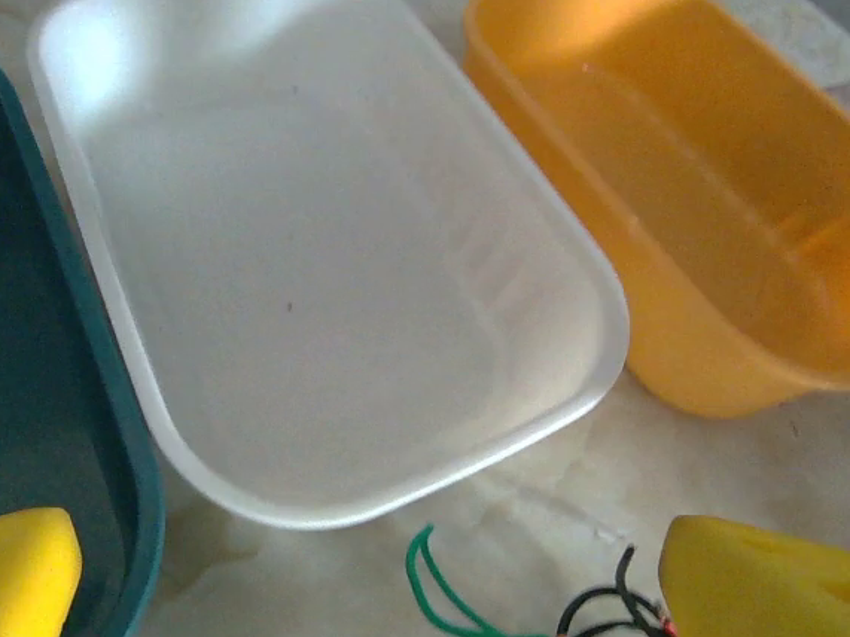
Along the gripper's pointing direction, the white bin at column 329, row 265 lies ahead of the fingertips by 18.3 centimeters.
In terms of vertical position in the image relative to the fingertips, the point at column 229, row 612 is further down.
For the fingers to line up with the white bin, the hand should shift 1.8 centimeters to the left.
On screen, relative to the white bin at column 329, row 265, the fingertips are lower.
